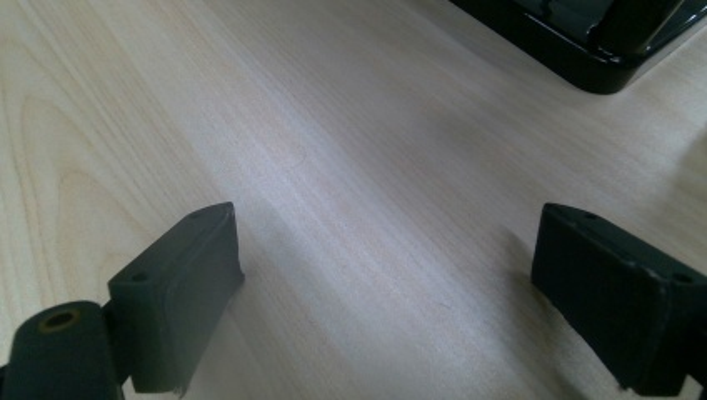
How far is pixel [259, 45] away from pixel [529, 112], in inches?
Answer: 4.3 inches.
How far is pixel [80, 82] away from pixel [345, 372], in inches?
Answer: 5.7 inches.
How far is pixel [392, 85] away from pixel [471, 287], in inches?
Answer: 3.1 inches.
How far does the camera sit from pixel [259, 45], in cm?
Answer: 14.8 centimeters.
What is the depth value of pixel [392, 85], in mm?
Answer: 136 millimeters.
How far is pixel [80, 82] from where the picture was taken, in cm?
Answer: 14.0 centimeters.
